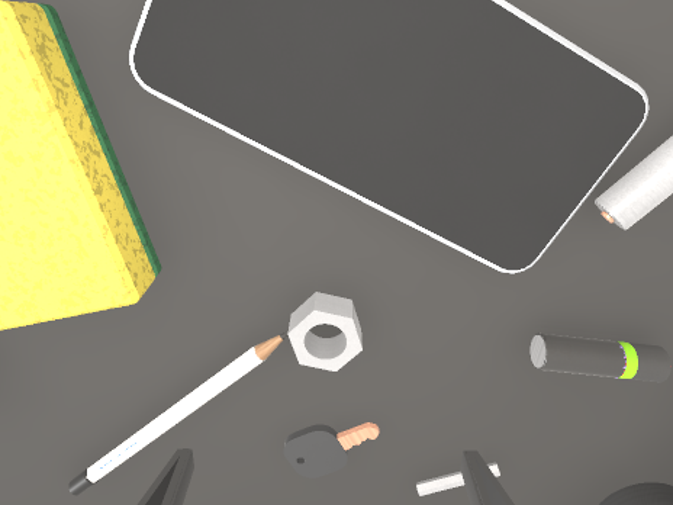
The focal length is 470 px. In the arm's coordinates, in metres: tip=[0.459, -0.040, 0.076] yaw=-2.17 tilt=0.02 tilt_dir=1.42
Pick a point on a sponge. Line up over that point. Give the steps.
Sponge: pixel (25, 174)
Going straight down, the gripper lands at: (332, 314)
Gap right in the image ≈ -0.096 m
Gap up in the image ≈ 0.056 m
Image right, in the arm's axes = (cos(yaw), sin(yaw)) = (cos(-2.17), sin(-2.17)) = (-0.564, -0.826)
Image up, in the arm's axes = (-sin(yaw), cos(yaw)) = (0.826, -0.564)
Move = gap right × image right + gap up × image up = -0.096 × (-0.564, -0.826) + 0.056 × (0.826, -0.564) = (0.100, 0.048) m
Target = tip + move = (0.459, -0.040) + (0.100, 0.048) = (0.559, 0.008) m
Length of the move = √(0.100² + 0.048²) = 0.111 m
Lined up before the move (within 0.02 m)? 0.111 ≥ 0.02, so no
